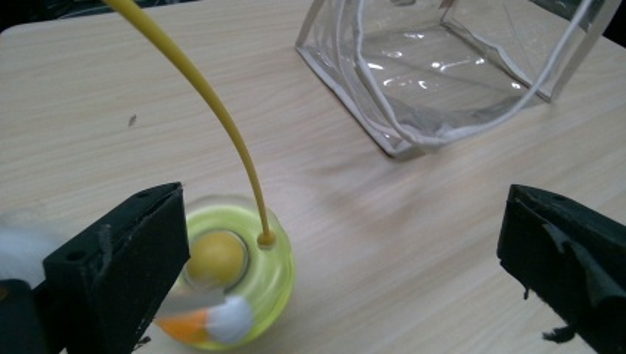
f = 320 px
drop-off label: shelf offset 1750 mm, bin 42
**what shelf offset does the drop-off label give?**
The shelf offset is 1750 mm.

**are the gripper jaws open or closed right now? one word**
Open

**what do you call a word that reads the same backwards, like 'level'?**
A palindrome

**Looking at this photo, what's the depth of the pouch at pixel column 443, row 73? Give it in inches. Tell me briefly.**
Depth: 16.0 inches.

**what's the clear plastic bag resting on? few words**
A light wood-look tabletop

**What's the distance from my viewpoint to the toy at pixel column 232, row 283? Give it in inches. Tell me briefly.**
The depth is 6.9 inches.

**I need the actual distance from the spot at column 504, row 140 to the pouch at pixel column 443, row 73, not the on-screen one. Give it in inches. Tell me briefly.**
Looks like 4.7 inches.

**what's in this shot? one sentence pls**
Black gripper jaws above a light wood-look table, with a round yellow-green object that has a yellow cord attached and a clear plastic bag with pale trim.

